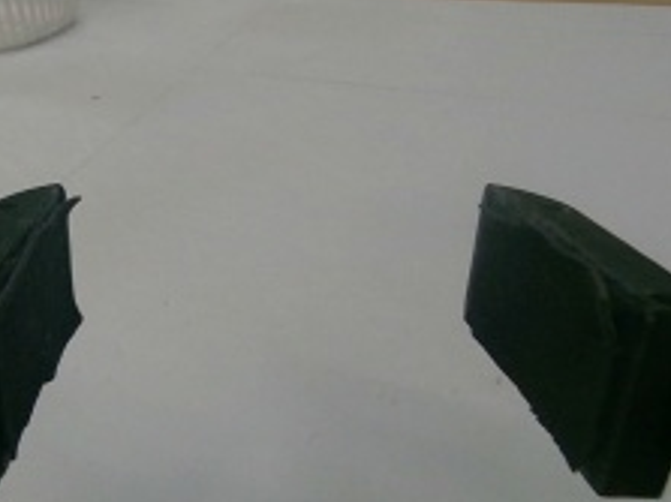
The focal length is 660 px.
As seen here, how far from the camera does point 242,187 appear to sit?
254mm

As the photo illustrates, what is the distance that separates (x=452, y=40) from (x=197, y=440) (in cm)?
28.8

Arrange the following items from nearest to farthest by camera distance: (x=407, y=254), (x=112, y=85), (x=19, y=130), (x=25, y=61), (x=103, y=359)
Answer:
1. (x=103, y=359)
2. (x=407, y=254)
3. (x=19, y=130)
4. (x=112, y=85)
5. (x=25, y=61)

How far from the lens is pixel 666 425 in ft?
0.265

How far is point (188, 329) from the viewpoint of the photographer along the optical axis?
0.638 feet

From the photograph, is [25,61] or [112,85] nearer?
[112,85]

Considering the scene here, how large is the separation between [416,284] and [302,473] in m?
0.077

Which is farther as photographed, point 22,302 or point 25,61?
point 25,61

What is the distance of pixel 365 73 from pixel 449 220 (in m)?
0.129

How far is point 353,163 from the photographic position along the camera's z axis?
27.1 cm

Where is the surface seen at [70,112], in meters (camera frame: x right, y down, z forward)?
(-0.130, -0.068, 0.303)

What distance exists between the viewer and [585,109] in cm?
31.2

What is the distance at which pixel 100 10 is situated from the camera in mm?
429

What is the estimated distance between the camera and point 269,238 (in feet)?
0.755

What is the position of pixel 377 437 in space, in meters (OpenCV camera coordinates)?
(0.010, 0.046, 0.170)

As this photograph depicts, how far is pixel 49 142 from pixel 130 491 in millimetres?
185

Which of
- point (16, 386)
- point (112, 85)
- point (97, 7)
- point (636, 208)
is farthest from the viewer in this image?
point (97, 7)

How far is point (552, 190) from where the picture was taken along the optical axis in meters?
0.259

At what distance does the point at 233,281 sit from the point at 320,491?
3.07 inches

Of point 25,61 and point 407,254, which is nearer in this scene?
point 407,254

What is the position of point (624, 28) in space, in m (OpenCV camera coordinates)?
(0.159, -0.125, 0.391)

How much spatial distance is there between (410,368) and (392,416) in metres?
0.018

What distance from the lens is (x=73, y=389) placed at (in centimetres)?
17.4
